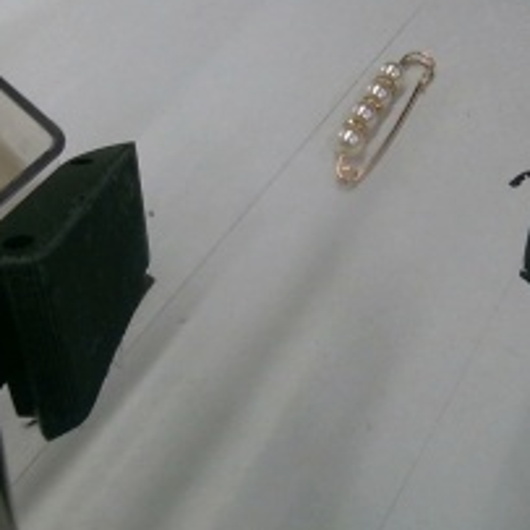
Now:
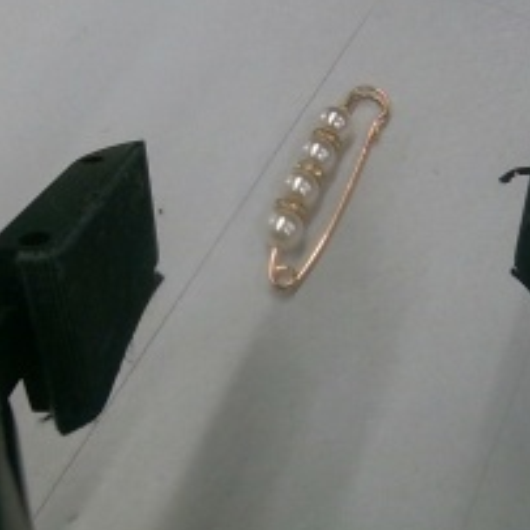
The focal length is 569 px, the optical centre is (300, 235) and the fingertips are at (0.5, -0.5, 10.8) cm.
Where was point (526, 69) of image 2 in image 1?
out of view
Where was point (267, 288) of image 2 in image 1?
[335, 181]
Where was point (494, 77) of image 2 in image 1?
[518, 53]
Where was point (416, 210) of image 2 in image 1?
[452, 137]
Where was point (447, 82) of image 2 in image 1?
[481, 54]
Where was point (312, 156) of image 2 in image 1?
[373, 94]
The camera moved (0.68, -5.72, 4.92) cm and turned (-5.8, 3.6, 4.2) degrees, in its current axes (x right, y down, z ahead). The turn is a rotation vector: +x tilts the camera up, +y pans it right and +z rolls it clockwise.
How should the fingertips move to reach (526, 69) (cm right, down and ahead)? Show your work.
Same point in image 1: out of view, so can't triangulate
Depth by eye ≈ 19.8 cm
Right of the camera = (x - centre x) * depth / focal length = (526 - 300) * 19.8 / 569 = 7.9 cm
Down from the camera = (y - centre y) * depth / focal length = (69 - 235) * 19.8 / 569 = -5.8 cm
From the fingertips = (right, down, depth) - fingertips = (7.9, -5.8, 19.8) - (0.5, -0.5, 10.8) = (7.4, -5.3, 9.0) cm
Between the fingers? no
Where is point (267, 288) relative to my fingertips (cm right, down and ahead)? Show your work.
Same point in image 1: (335, 181)
Lens distortion: small
With the camera's turn undone = (335, 181) rotated by (5.8, -3.6, -4.2) degrees = (293, 121)
Shift in y = 121 - 288 = -167 px
Pixels from centre = 121 - 235 = -114 px
Depth = (focal length * move down - pixels from centre * move ahead) / shift = (569 * (-5.72) - (-114) * 4.92) / (-167) = (-3254.68 - (-560.88)) / (-167) = -2693.8 / (-167) = 16.1 cm
Right of the camera = (x - centre x) * depth / focal length = (267 - 300) * 16.1 / 569 = -0.9 cm
Down from the camera = (y - centre y) * depth / focal length = (288 - 235) * 16.1 / 569 = 1.5 cm
From the fingertips = (right, down, depth) - fingertips = (-0.9, 1.5, 16.1) - (0.5, -0.5, 10.8) = (-1.4, 2.0, 5.3) cm
Between the fingers? no
